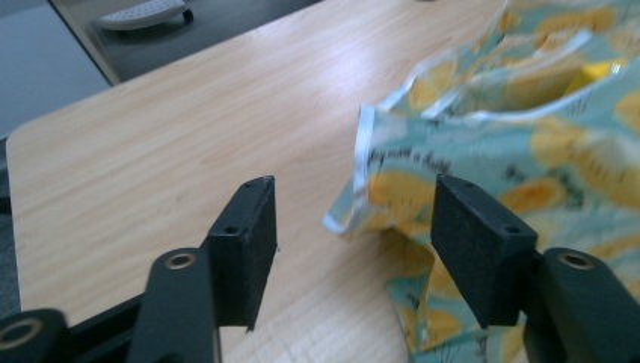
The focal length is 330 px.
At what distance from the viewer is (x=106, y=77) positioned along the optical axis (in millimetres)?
1178

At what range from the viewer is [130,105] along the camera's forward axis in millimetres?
370

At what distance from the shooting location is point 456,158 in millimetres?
147

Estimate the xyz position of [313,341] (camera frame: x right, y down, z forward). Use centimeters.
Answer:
(-0.5, 10.3, 21.1)

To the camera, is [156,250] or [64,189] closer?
[156,250]

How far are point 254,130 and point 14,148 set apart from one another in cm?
25.6

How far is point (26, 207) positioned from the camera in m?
0.29

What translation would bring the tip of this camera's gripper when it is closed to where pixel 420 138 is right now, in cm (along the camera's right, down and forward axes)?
(3.9, -2.9, 4.6)

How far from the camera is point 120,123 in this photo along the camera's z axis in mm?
353

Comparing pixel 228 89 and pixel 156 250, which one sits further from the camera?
pixel 228 89

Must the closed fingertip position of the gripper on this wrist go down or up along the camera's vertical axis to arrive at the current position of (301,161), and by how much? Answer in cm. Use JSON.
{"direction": "up", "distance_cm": 2.6}

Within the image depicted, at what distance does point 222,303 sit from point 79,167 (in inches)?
12.84

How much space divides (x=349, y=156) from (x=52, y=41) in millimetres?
1195

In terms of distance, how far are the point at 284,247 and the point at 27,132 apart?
32.9 cm

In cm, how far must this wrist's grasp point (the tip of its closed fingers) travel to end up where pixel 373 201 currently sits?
5.5

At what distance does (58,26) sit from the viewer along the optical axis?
1.00 m

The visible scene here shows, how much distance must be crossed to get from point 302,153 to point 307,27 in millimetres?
223

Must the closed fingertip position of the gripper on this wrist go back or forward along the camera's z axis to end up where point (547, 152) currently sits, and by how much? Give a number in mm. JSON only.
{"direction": "forward", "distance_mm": 31}

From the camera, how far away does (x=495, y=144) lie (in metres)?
0.15

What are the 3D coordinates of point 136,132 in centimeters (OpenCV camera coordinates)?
(-19.3, -5.2, 34.2)

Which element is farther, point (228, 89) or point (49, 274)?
point (228, 89)

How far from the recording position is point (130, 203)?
0.943 feet

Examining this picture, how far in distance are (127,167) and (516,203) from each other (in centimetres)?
32.1

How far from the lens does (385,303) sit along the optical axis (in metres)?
0.22

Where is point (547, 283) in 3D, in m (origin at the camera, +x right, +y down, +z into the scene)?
(0.043, 0.019, 0.062)

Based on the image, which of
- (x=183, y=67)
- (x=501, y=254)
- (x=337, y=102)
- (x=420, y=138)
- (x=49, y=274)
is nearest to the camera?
(x=501, y=254)

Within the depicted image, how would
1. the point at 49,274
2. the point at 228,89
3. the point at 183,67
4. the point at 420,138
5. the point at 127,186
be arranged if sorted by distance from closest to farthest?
the point at 420,138 → the point at 49,274 → the point at 127,186 → the point at 228,89 → the point at 183,67
